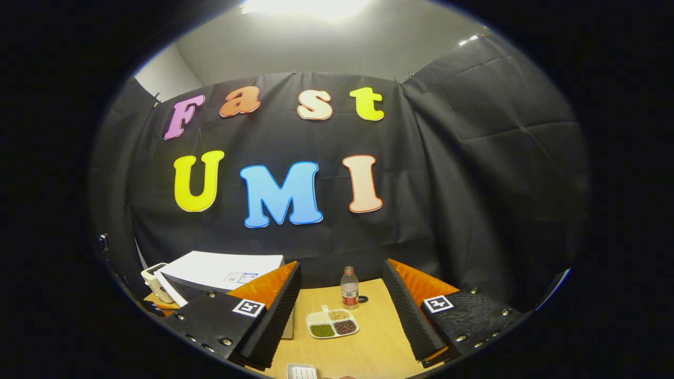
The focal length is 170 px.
From the surface at column 389, row 92, how far is the surface at column 482, row 195?
Options: 527 mm | 2256 mm | 856 mm | 1390 mm
856 mm
What depth would a depth sensor at the camera report for the surface at column 389, row 92?
Options: 863 mm | 406 mm | 1836 mm | 3903 mm
863 mm
Tell me the distance between the camera and the surface at column 392, row 183.
Options: 819 mm | 1367 mm
819 mm
Looking from the camera, how much further away is the surface at column 409, row 155 than the surface at column 482, row 195?
Options: 299 mm | 563 mm | 1061 mm
299 mm
How far is the surface at column 393, row 217 from me, looking through this camera?
Options: 1718 mm | 801 mm
801 mm
